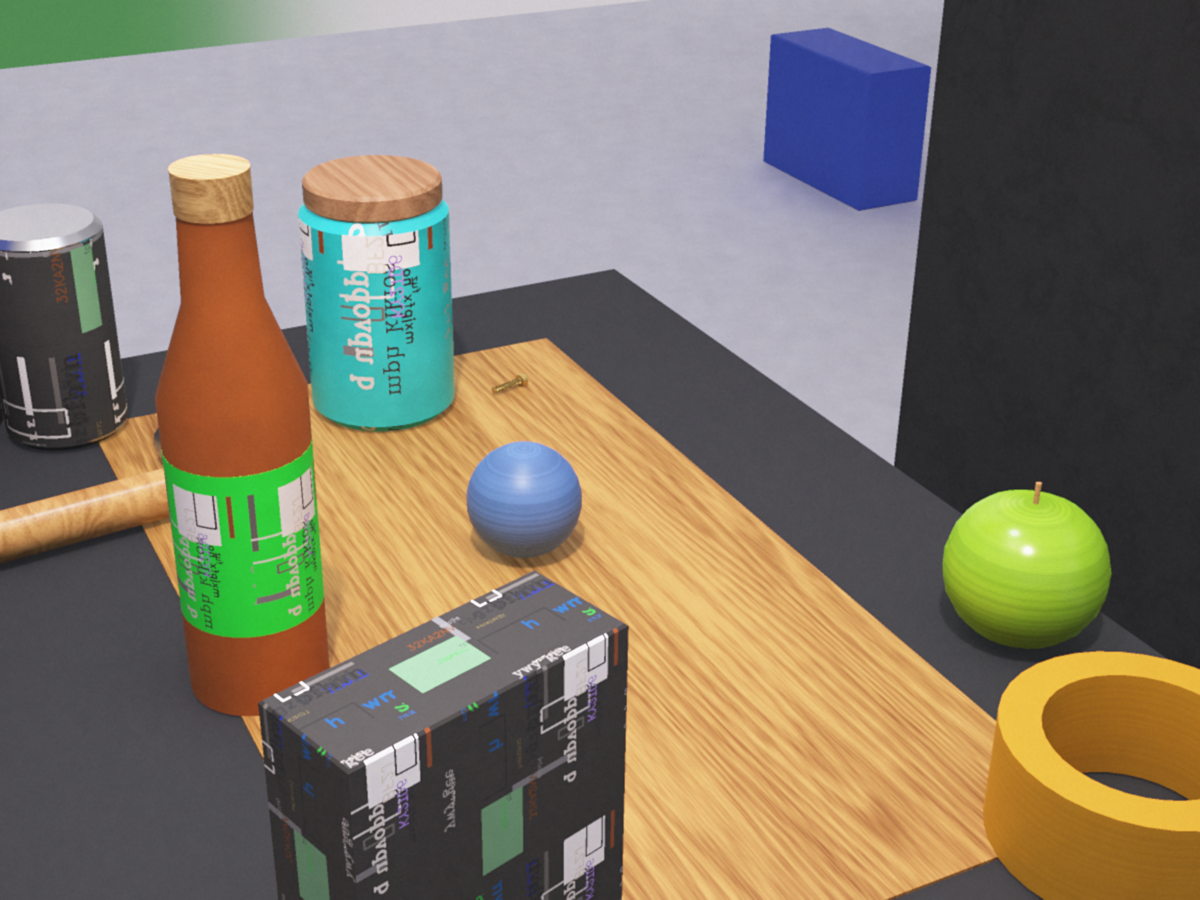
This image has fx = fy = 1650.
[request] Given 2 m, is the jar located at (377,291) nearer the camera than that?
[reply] yes
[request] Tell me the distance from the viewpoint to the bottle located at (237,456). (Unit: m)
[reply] approx. 0.641 m
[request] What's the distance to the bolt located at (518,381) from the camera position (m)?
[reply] approx. 0.982 m
